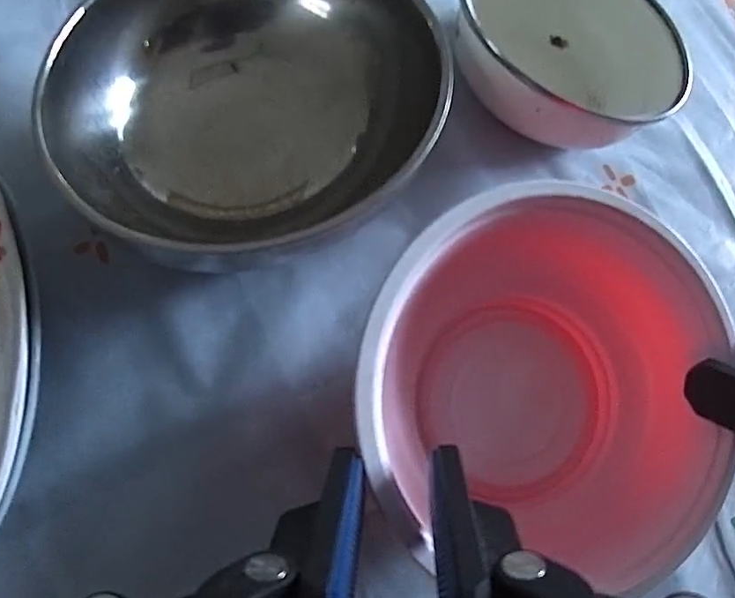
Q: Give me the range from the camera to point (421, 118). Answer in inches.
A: 6.0 inches
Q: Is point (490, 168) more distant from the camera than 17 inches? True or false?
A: false
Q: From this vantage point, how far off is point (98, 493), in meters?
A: 0.162 meters
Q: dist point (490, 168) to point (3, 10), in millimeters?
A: 267 millimeters
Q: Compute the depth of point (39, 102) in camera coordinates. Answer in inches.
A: 5.3 inches
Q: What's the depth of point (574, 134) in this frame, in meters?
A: 0.191 meters
